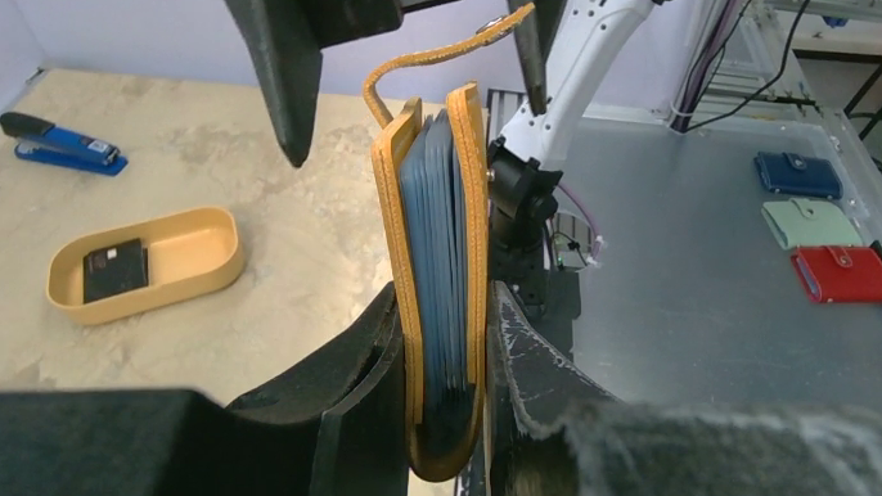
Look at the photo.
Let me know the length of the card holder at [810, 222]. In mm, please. approximately 114 mm
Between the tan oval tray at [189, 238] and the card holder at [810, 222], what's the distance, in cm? approximately 80 cm
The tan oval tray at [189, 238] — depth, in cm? approximately 66 cm
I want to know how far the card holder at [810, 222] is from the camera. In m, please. approximately 0.73 m
